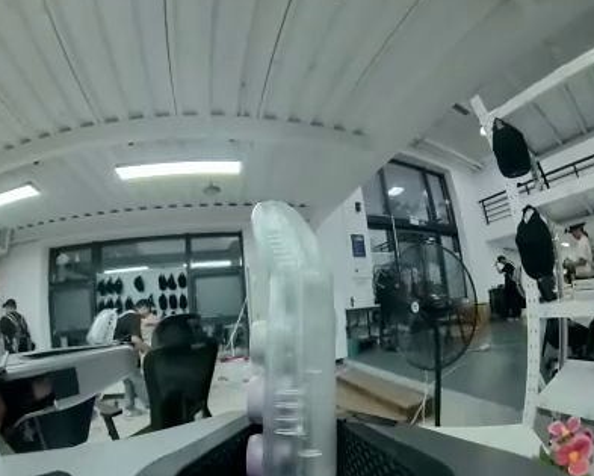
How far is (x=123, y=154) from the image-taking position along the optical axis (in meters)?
2.158

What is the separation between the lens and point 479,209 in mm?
6233

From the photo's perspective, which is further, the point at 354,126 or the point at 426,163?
the point at 426,163

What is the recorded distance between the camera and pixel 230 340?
3.320m

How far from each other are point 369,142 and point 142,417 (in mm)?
3999

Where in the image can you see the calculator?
(292,363)

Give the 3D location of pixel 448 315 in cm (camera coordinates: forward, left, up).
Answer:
(116.9, -92.4, -42.3)

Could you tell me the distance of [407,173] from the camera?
6.023 m

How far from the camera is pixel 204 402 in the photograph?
95.9 centimetres

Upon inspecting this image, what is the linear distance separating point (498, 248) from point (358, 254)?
5476mm

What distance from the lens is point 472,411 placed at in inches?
43.20

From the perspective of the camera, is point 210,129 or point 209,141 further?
point 209,141

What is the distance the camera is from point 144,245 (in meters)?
3.473

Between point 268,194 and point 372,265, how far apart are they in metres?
2.343

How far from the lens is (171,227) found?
137.78 inches

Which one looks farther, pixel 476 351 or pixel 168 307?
pixel 168 307

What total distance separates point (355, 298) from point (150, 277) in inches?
139.55

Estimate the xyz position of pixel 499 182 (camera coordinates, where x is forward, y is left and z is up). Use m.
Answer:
(5.591, -5.904, 2.014)
